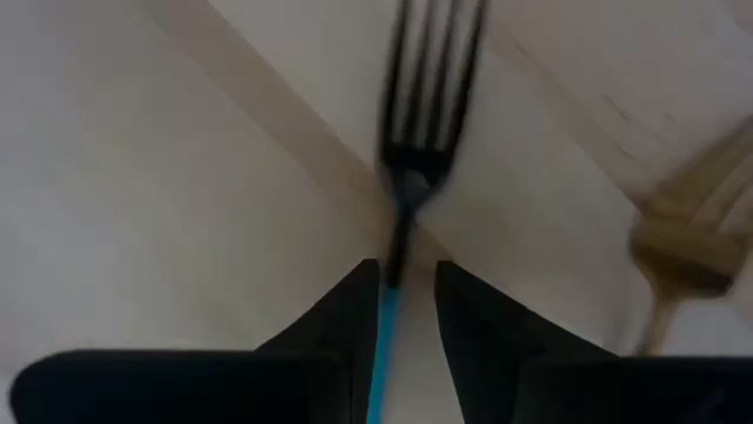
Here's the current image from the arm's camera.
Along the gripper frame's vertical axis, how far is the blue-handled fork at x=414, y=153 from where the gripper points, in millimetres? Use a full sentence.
For the arm to point straight at the blue-handled fork at x=414, y=153, its up/down shift in the gripper's frame is 34 millimetres up.
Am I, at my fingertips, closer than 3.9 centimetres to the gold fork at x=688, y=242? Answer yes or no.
No
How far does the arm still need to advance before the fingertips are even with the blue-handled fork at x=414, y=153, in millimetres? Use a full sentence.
To be level with the blue-handled fork at x=414, y=153, the gripper must still advance 14 millimetres.
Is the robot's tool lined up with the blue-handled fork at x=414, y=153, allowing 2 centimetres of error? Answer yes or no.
No
